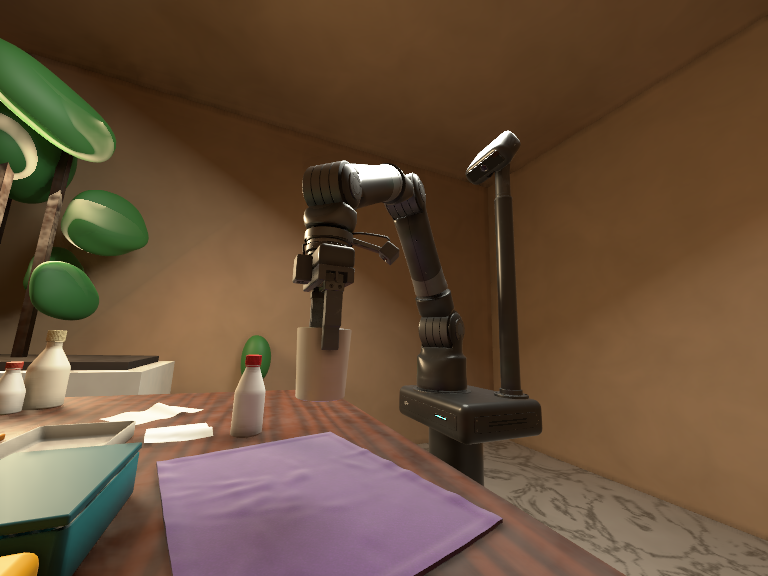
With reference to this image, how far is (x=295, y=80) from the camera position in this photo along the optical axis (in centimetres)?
232.5

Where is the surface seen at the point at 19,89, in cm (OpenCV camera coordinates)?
(-169.2, -92.1, 141.4)

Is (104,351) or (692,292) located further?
(104,351)

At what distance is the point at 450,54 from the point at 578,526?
9.791 ft

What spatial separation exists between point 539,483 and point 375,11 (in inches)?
129.00

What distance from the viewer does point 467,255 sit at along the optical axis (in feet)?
11.577

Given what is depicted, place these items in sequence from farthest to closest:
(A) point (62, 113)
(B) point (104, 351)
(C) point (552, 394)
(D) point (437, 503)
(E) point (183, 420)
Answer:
1. (C) point (552, 394)
2. (B) point (104, 351)
3. (A) point (62, 113)
4. (E) point (183, 420)
5. (D) point (437, 503)

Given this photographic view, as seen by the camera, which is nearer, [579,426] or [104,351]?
[104,351]

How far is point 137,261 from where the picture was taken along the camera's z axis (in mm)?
2241

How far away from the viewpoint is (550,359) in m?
2.807

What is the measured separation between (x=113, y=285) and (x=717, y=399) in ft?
13.016

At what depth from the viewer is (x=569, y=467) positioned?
2477 millimetres

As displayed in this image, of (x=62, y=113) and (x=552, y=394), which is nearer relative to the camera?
(x=62, y=113)

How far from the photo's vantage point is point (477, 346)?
3.394 metres

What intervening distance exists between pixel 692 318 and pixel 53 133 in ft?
12.467

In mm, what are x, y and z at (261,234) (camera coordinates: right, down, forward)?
(-1056, -461, 2627)

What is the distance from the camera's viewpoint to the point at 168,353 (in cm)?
223.6

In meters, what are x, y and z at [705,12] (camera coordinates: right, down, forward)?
(1.869, -1.601, 1.771)

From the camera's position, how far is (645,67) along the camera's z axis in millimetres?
2127

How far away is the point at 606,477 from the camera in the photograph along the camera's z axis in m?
2.292

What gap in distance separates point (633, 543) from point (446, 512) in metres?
1.955

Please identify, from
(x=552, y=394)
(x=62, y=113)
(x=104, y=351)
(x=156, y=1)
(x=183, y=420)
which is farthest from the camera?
(x=552, y=394)

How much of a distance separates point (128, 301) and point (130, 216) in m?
0.608
